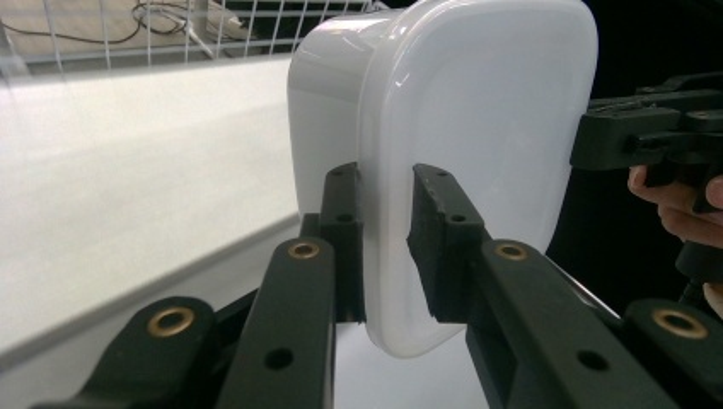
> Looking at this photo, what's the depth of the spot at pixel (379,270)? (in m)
0.115 m
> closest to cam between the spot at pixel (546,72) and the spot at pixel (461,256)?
the spot at pixel (461,256)
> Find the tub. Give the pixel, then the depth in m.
(444,154), 0.134 m
